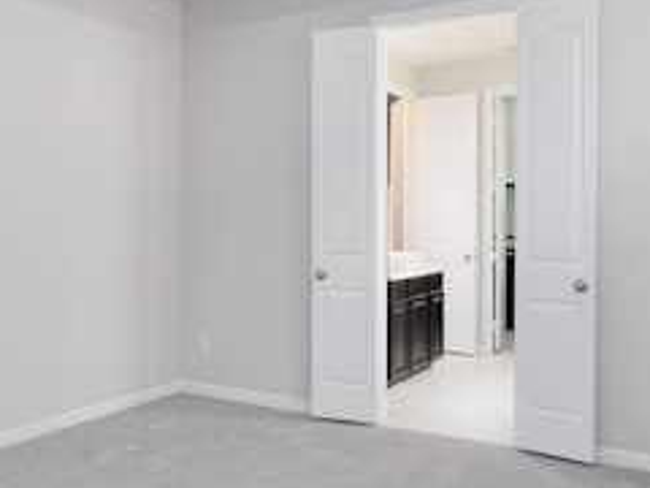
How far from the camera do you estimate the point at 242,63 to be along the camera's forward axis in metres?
5.28

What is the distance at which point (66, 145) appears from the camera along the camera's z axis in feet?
14.9

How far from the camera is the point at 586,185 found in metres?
4.20

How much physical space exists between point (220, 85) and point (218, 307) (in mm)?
1536

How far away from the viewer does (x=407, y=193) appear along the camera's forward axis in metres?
7.69

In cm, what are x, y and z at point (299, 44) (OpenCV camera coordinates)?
(-19, -130, 510)

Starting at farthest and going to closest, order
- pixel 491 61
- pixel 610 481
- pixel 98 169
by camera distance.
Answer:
pixel 491 61, pixel 98 169, pixel 610 481

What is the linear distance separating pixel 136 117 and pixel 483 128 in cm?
352

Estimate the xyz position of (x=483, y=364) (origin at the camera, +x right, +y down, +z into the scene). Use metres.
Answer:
(1.27, 1.00, 6.87)

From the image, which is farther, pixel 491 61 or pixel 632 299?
pixel 491 61

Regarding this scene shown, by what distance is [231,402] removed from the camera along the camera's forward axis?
5288 millimetres

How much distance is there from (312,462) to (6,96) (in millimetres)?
2567

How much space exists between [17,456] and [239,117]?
2.60 meters

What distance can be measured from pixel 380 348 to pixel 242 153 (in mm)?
1599

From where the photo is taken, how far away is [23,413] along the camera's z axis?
14.0 feet

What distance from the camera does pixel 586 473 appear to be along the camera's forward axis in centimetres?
407

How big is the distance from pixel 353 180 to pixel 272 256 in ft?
2.60

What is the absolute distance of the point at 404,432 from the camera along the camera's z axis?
15.4ft

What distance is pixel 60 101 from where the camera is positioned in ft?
14.8

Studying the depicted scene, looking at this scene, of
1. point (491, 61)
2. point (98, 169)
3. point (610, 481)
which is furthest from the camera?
point (491, 61)

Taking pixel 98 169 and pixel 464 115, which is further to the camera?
pixel 464 115

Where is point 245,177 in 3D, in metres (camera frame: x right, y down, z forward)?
(-0.57, -0.46, 5.30)

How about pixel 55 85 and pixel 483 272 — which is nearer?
pixel 55 85
